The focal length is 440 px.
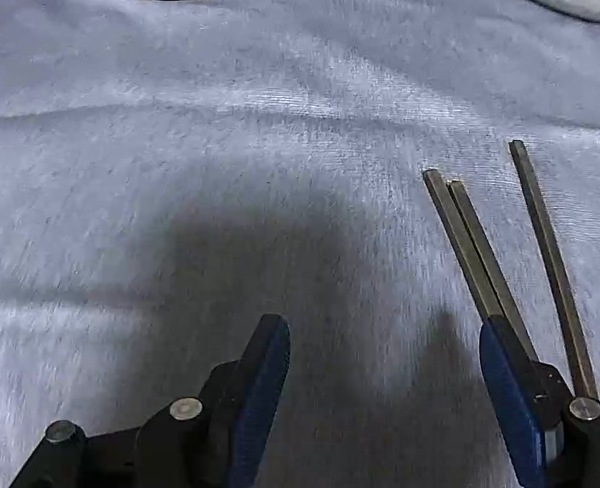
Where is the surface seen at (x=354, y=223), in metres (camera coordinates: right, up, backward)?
(0.020, 0.008, -0.166)

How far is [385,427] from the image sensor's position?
0.128 m

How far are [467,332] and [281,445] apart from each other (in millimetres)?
74

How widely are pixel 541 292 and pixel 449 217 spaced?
1.87 inches

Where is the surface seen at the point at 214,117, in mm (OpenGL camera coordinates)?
(-41, 57, -194)

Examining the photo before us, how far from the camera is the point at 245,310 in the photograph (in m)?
0.149

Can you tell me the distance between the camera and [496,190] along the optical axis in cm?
17.5

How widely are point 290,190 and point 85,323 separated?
0.310ft

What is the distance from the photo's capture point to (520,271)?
0.155 m

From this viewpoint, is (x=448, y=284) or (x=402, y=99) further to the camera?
(x=402, y=99)

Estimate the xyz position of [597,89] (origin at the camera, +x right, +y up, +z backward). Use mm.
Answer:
(183, 96, -216)

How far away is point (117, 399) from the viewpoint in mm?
132

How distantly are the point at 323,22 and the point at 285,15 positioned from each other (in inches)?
0.97

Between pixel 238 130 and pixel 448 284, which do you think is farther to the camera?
pixel 238 130

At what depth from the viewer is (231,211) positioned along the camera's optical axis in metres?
0.168

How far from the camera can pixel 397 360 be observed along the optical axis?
0.458ft

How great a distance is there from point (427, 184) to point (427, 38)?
11.4 cm

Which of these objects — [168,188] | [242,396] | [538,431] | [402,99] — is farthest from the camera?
[402,99]

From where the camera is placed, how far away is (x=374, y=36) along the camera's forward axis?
23.0 cm

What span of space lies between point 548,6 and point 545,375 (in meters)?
0.318

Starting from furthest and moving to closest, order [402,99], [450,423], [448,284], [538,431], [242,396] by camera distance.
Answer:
[402,99], [448,284], [450,423], [242,396], [538,431]

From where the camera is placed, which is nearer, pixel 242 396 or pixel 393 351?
pixel 242 396

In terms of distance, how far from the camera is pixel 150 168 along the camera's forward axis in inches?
7.05
